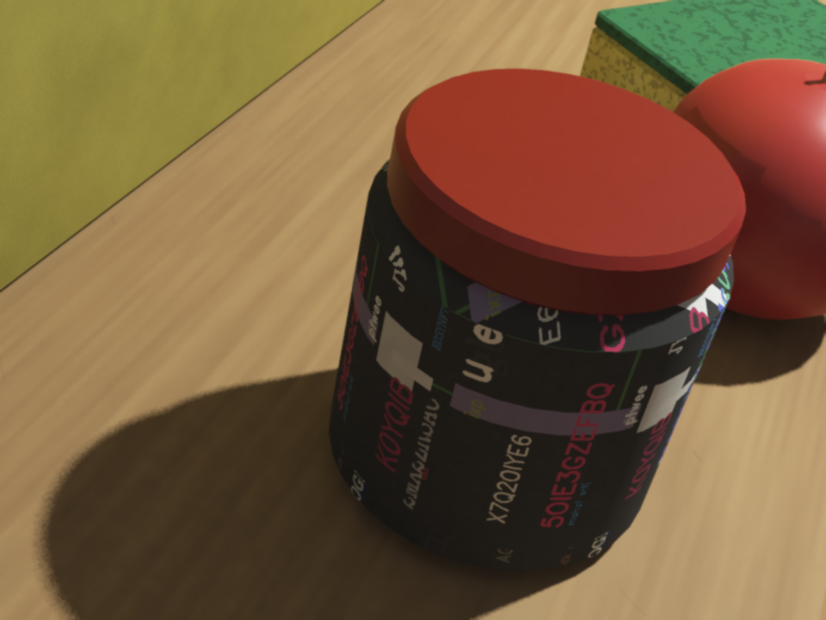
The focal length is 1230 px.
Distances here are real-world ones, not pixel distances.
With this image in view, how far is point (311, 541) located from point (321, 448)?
0.031 m

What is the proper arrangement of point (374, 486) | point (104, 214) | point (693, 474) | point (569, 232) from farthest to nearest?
point (104, 214) → point (693, 474) → point (374, 486) → point (569, 232)

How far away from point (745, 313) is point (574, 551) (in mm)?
124

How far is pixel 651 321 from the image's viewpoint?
0.824 feet

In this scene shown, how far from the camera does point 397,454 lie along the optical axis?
279 mm

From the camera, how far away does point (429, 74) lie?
486 millimetres

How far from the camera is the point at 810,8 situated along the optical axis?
1.666ft

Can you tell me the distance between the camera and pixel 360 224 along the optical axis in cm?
39.9

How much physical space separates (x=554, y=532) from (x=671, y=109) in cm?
21.6

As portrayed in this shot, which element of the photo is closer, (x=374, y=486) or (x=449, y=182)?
(x=449, y=182)

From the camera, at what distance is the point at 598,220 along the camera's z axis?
24.7 centimetres

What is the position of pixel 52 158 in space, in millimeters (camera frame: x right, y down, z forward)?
(-99, -42, 338)

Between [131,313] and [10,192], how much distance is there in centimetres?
4.7

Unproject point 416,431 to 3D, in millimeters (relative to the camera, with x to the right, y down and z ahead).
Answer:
(1, 27, 272)

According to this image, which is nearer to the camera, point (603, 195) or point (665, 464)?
point (603, 195)

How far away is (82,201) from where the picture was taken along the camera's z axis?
362 millimetres

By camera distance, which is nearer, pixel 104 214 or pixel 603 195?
pixel 603 195

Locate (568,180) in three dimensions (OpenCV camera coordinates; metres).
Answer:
(0.033, -0.027, 0.257)

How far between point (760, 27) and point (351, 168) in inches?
7.08

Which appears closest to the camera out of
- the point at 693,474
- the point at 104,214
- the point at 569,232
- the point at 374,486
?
the point at 569,232

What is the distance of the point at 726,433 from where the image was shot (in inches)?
13.75

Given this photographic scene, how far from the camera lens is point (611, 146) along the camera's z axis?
27.1 cm

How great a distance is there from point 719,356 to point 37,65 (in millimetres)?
214
